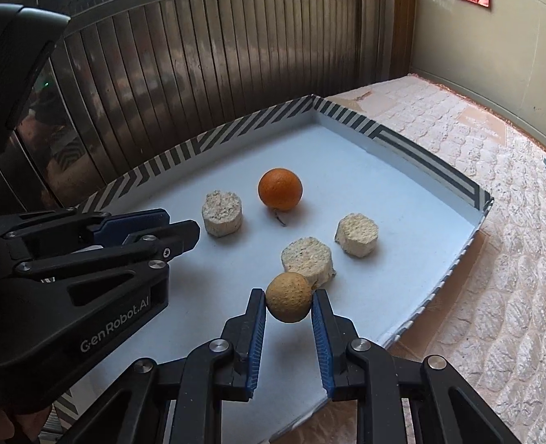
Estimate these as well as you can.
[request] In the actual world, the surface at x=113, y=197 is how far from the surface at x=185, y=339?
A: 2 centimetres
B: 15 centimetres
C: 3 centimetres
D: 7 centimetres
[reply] B
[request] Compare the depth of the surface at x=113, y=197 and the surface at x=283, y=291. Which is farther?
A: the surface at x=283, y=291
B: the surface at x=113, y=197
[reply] B
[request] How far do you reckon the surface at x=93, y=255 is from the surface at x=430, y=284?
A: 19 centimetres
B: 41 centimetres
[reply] A
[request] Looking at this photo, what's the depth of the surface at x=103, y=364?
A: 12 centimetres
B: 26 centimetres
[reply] A
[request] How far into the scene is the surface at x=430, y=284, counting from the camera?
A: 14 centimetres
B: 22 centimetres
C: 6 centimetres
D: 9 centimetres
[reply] A
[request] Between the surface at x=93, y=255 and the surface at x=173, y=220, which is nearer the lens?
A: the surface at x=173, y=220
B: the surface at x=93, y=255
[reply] B
